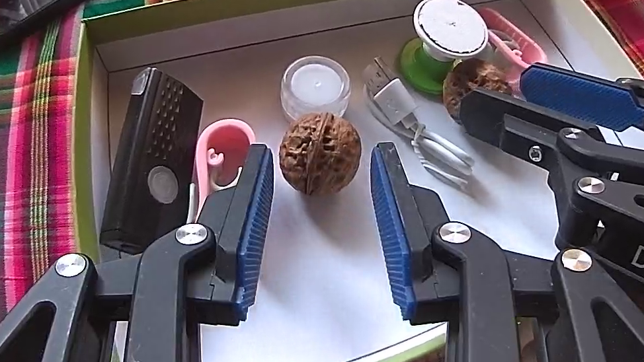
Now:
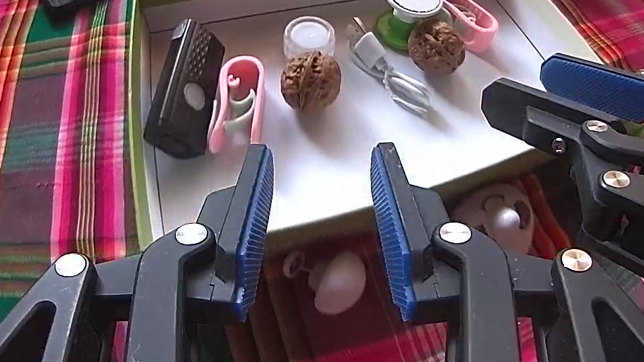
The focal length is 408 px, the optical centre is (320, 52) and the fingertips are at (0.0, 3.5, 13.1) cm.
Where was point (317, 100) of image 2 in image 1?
[330, 185]
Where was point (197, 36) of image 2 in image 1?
[163, 93]
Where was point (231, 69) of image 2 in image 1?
[212, 140]
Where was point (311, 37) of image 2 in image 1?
[319, 87]
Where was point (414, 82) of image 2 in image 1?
[454, 148]
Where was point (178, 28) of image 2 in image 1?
[140, 78]
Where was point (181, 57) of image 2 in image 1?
[143, 123]
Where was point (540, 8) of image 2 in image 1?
[589, 32]
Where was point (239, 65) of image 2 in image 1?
[221, 133]
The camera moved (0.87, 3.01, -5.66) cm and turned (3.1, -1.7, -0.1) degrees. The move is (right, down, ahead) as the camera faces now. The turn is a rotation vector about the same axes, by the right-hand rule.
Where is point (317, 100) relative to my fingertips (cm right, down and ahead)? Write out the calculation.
Match in image 1: (330, 185)
Lens distortion: small
With the camera's turn undone = (330, 185) rotated by (-3.1, 1.7, 0.1) degrees = (342, 210)
Disparity in y = 210 - 100 = 110 px
Pixels from centre = 210 - 52 = 158 px
Depth = (focal length * move down - pixels from centre * move ahead) / disparity = (408 * 3.01 - 158 * (-5.66)) / 110 = (1228.08 - (-894.28)) / 110 = 2122.36 / 110 = 19.3 cm
Right of the camera = (x - centre x) * depth / focal length = (317 - 320) * 19.3 / 408 = -0.1 cm
Down from the camera = (y - centre y) * depth / focal length = (100 - 52) * 19.3 / 408 = 2.3 cm
From the fingertips = (right, down, depth) - fingertips = (-0.1, 2.3, 19.3) - (0.0, 3.5, 13.1) = (-0.1, -1.2, 6.2) cm
Would the fingertips close on that exact spot? no
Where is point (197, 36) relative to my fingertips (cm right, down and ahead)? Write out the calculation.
Match in image 1: (163, 93)
Lens distortion: small
With the camera's turn undone = (163, 93) rotated by (-3.1, 1.7, 0.1) degrees = (176, 115)
Disparity in y = 115 - 36 = 79 px
Pixels from centre = 115 - 52 = 63 px
Depth = (focal length * move down - pixels from centre * move ahead) / disparity = (408 * 3.01 - 63 * (-5.66)) / 79 = (1228.08 - (-356.58)) / 79 = 1584.66 / 79 = 20.1 cm
Right of the camera ≈ -6.3 cm
Down from the camera ≈ -0.9 cm
From the fingertips = (right, down, depth) - fingertips = (-6.3, -0.9, 20.1) - (0.0, 3.5, 13.1) = (-6.3, -4.4, 7.0) cm
Would the fingertips close on that exact spot? no
